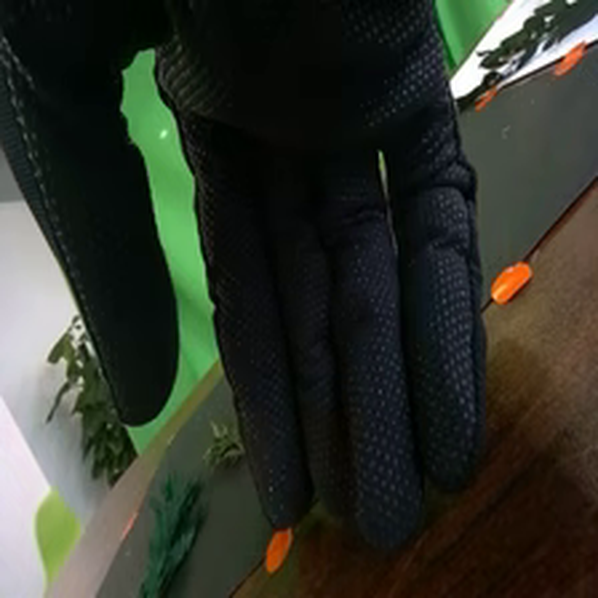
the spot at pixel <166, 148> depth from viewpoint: 1.31 m.
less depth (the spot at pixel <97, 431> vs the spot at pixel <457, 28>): The spot at pixel <457, 28>.
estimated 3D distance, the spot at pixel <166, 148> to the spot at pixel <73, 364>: 2.21 m.
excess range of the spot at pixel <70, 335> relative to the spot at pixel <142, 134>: 1.49 m.
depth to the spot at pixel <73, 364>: 2.77 m.
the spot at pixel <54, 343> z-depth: 2.79 m.
